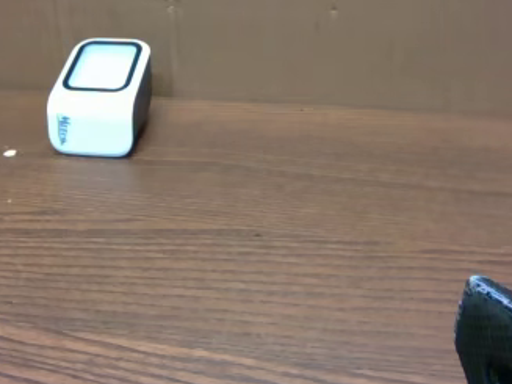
### How far away from the viewer does the scanner sit? Use centimeters. Leave out the unit.
51

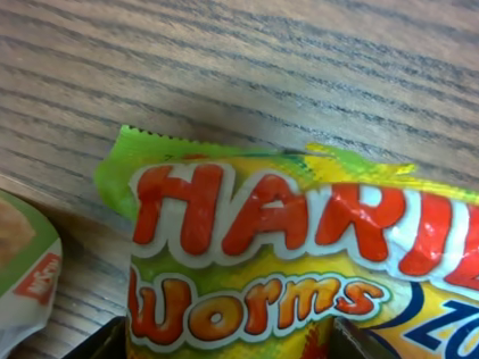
### How far away from the viewer does the candy bag at 323,261 sit? Use centimeters. Leave out the unit.
8

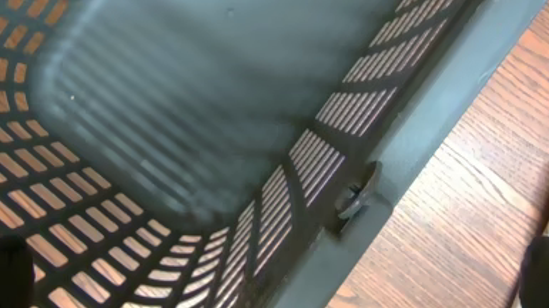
### How far away from the viewer does the basket at 240,54 sit? Use centimeters. Leave out the unit.
41

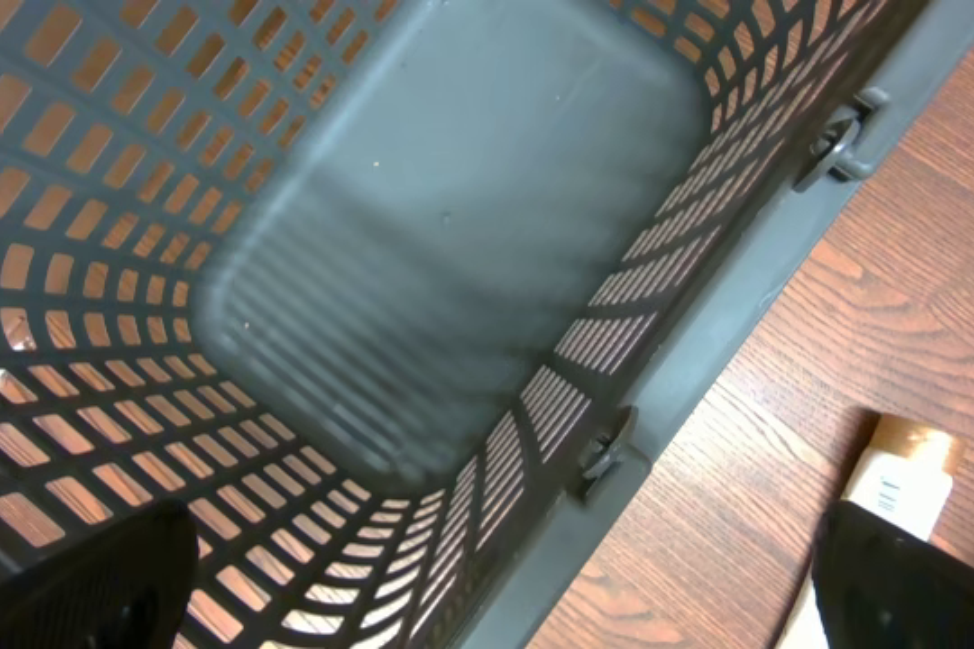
### How far away from the viewer does the basket at 457,271 sit? Use centimeters. Leave out the unit.
41

